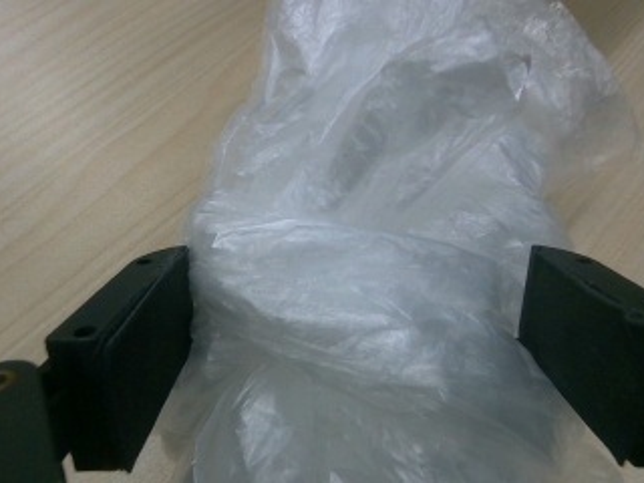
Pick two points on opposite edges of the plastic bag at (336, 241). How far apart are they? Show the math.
True size ≈ 9.5 cm
Edge pixels: (190, 241), (564, 241)
Size in pixels = 564 - 190 = 374 px
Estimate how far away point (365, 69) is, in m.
0.14
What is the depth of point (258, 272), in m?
0.10
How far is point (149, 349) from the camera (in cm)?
7.9
